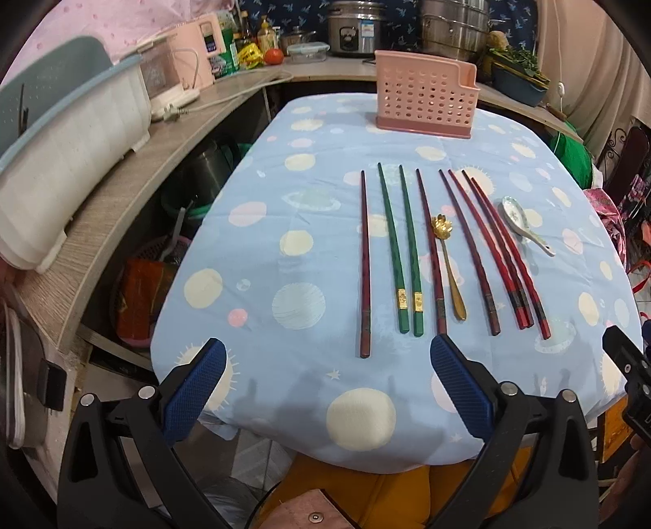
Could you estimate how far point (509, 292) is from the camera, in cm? Depth: 20.1 centimeters.
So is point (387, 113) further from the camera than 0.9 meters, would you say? no
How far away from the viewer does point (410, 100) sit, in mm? Maybe 342 millimeters.
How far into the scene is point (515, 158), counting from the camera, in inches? Approximately 13.2 inches.
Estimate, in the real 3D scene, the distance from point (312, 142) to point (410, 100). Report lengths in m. Close to 0.186 meters.
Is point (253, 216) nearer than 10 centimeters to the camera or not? no
